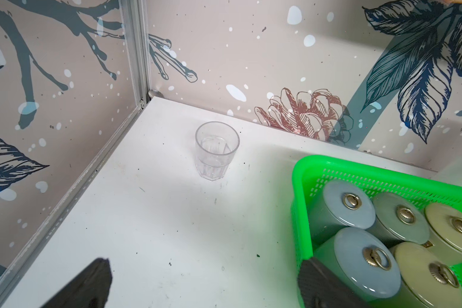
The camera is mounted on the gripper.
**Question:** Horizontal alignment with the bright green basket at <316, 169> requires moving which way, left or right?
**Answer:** right

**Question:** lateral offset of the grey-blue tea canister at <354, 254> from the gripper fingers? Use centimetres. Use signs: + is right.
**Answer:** +18.0

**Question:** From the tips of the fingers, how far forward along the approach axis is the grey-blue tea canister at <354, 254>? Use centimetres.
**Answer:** 10.3

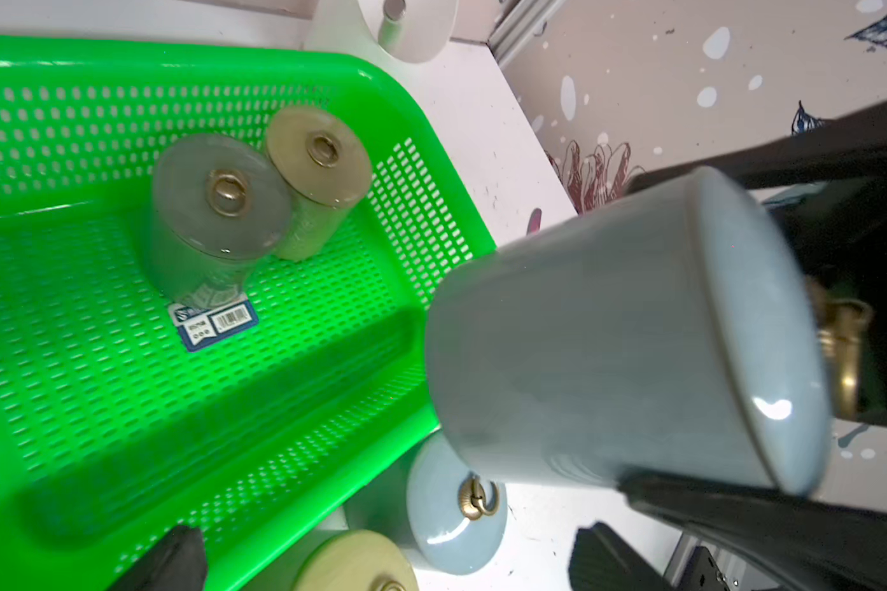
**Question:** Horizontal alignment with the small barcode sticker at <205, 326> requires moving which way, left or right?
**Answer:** left

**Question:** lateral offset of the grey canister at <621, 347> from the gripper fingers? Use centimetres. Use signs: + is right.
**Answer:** +5.0

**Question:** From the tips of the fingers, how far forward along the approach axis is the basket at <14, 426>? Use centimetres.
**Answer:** 11.6

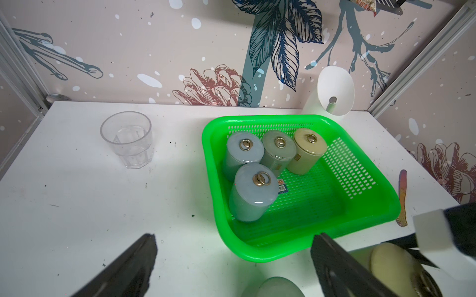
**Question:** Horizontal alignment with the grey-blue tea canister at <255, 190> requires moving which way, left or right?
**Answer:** right

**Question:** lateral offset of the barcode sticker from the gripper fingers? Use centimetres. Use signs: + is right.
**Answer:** +11.7

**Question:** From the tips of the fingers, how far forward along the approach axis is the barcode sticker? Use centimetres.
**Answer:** 25.2

